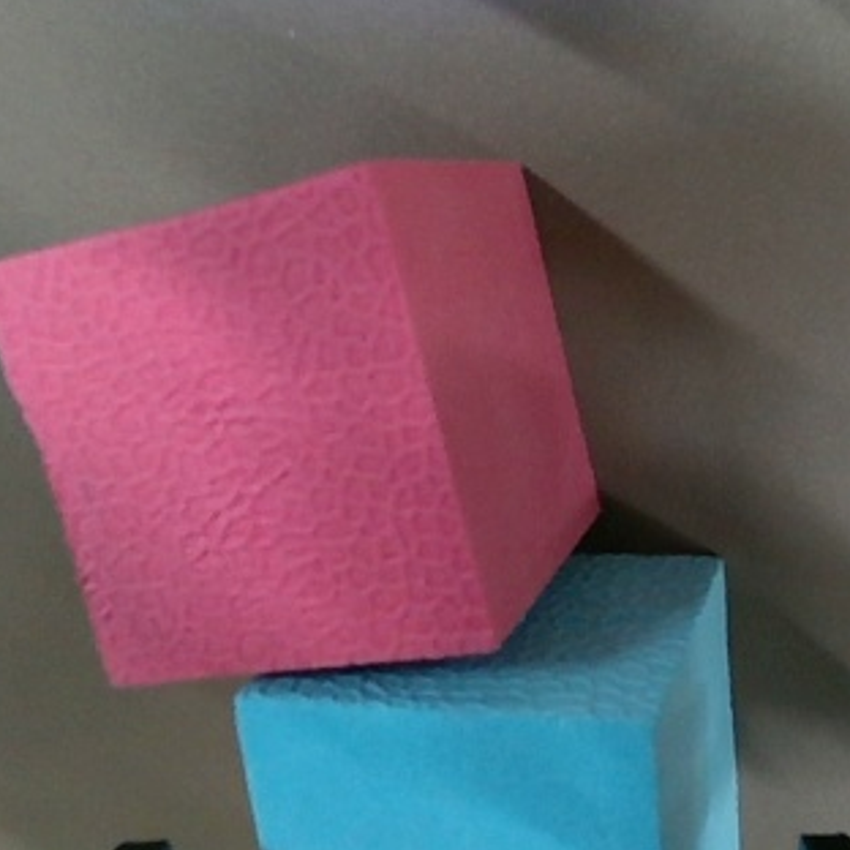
Question: Checking: how far is the pink block seen at [295, 396] from the blue block seen at [502, 835]? A rough figure will do. Reply in plain English.
Answer: Somewhere around 6 centimeters.

Question: To grasp the pink block seen at [295, 396], what opening width is needed? A rough figure will do. Reply in plain English.
Answer: I'd put it at 8 centimeters.

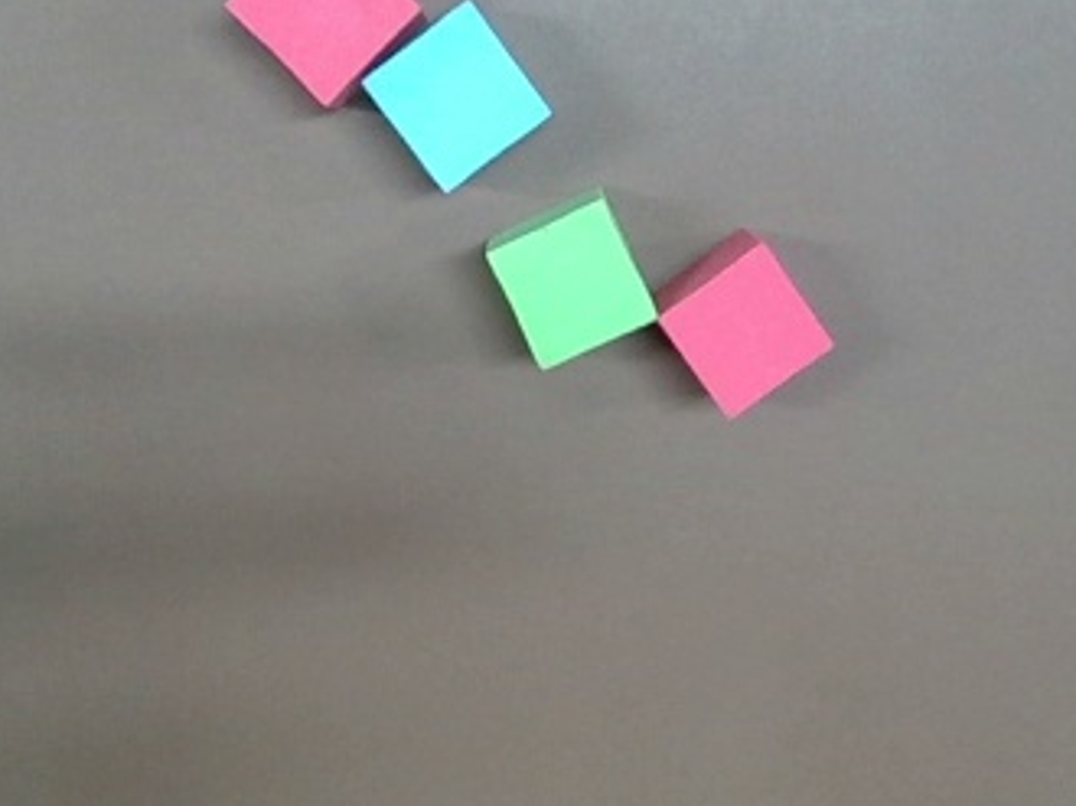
Question: Checking: how far is the green cube seen at [565, 272] from the pink block seen at [745, 331]? A rough figure will do. Reply in plain English.
Answer: Somewhere around 9 centimeters.

Question: To grasp the green cube, what opening width is needed? A rough figure will do. Reply in plain English.
Answer: I'd put it at 6 centimeters.

